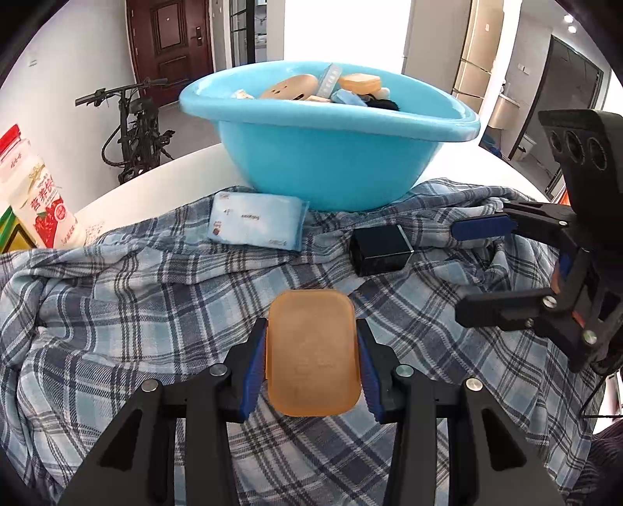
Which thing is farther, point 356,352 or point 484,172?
point 484,172

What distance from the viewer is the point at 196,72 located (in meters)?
2.434

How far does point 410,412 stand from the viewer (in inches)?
2.24

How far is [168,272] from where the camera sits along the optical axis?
16.5cm

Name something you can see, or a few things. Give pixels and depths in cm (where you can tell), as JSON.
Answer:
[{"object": "plaid shirt", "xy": [128, 311], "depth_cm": 13.9}, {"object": "blue basin", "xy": [327, 164], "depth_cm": 15.9}, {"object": "drink bottle", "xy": [37, 195]}, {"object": "pale blue tissue pack", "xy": [255, 226], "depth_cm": 17.9}, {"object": "amber soap bar", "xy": [311, 350], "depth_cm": 10.2}, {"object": "black box", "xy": [379, 251], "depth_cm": 17.2}]

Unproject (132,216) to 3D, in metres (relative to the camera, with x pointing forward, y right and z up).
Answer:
(0.228, -0.217, 0.057)

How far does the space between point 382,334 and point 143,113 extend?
1.711 meters

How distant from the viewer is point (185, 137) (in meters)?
1.873

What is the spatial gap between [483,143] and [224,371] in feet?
11.487

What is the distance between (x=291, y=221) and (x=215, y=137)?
7.096 ft

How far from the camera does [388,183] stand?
0.187m

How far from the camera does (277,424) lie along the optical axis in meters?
0.120

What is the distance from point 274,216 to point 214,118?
0.086 meters

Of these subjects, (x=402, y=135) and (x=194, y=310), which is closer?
(x=402, y=135)

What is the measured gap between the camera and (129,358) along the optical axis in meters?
0.124

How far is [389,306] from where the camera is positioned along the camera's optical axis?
0.180m

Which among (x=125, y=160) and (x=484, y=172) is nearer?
(x=484, y=172)

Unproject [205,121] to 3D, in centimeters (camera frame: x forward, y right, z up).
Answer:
(208.7, -115.7, 153.9)
